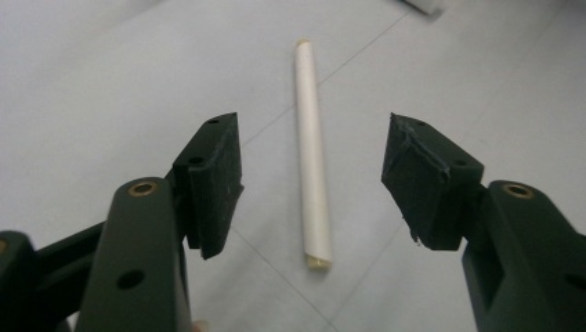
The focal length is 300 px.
Q: gripper aperture needed for the white stick? No need to be exact. Answer in a sentence.
A: The white stick has a width of 12 millimetres.
Q: Work out how far the white stick is from the camera's viewpoint. No need to be exact. Answer in a sentence.
A: The white stick lies at roughly 163 millimetres from the camera.
